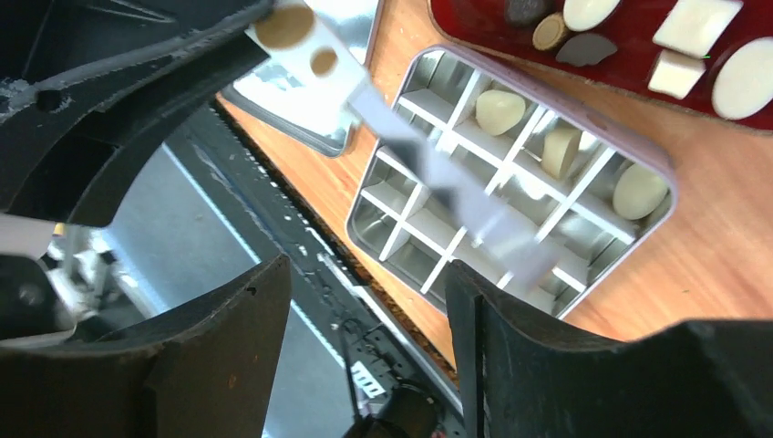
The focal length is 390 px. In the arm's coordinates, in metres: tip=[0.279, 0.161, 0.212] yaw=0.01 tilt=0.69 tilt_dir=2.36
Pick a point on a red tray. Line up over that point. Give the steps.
Red tray: pixel (468, 18)
Going straight down, the gripper lands at: (503, 151)
Error right in the image ≈ -0.033 m
Error up in the image ≈ 0.094 m
Image right, in the arm's axes = (cos(yaw), sin(yaw)) = (cos(0.01), sin(0.01)) = (1.000, 0.010)
Image up, in the arm's axes = (-sin(yaw), cos(yaw)) = (-0.010, 1.000)
Move = error right · image right + error up · image up = -0.033 · (1.000, 0.010) + 0.094 · (-0.010, 1.000) = (-0.034, 0.094) m
Goal = tip + move = (0.279, 0.161) + (-0.034, 0.094) = (0.245, 0.255) m
Length of the move = √((-0.034)² + 0.094²) = 0.100 m
Lined up before moving (within 0.02 m)? 0.100 ≥ 0.02, so no
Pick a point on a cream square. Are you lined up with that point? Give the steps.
Cream square: pixel (677, 72)
Going straight down, the gripper lands at: (503, 151)
Error right in the image ≈ 0.096 m
Error up in the image ≈ 0.063 m
Image right, in the arm's axes = (cos(yaw), sin(yaw)) = (cos(0.01), sin(0.01)) = (1.000, 0.010)
Image up, in the arm's axes = (-sin(yaw), cos(yaw)) = (-0.010, 1.000)
Move = error right · image right + error up · image up = 0.096 · (1.000, 0.010) + 0.063 · (-0.010, 1.000) = (0.095, 0.064) m
Goal = tip + move = (0.279, 0.161) + (0.095, 0.064) = (0.374, 0.225) m
Length of the move = √(0.095² + 0.064²) = 0.115 m
Lined up (within 0.02 m)? 0.115 ≥ 0.02, so no
